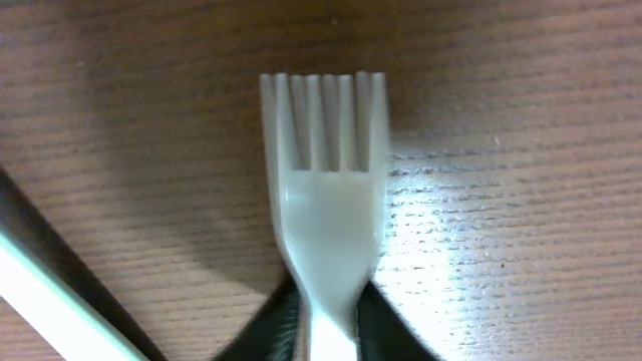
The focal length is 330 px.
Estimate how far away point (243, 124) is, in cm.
7.1
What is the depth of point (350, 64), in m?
0.065
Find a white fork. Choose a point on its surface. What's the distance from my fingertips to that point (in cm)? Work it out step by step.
Where the fingertips would meet: pixel (320, 296), depth ≈ 9.5 cm
White fork: pixel (326, 141), depth ≈ 7.1 cm
Ahead = object depth - fingertip depth = 7.1 - 9.5 = -2.4 cm
Right of the fingertips ≈ 0.2 cm
Down from the fingertips ≈ -4.2 cm
Total distance = √(ahead² + right² + down²) = √((-2.4)² + 0.2² + (-4.2)²) = 4.8 cm
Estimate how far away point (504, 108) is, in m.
0.070
